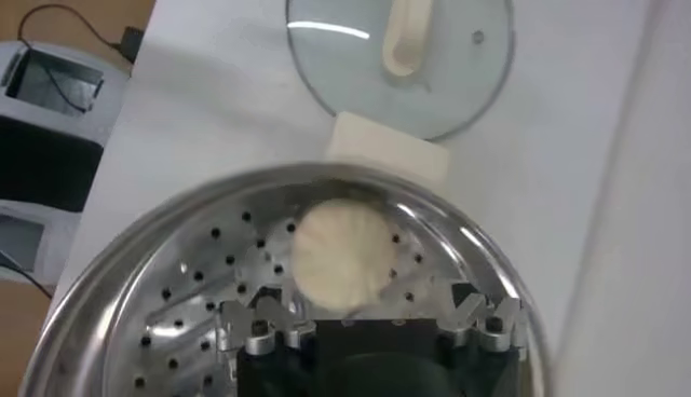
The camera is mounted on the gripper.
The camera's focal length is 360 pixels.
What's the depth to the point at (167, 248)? Maybe 0.246 m.
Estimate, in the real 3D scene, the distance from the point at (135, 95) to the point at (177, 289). Around 0.253 m.
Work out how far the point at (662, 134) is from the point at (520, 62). It's about 0.217 m.
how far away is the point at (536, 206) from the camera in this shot I'd say 0.447 m.
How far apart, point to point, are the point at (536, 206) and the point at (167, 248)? 0.415 m
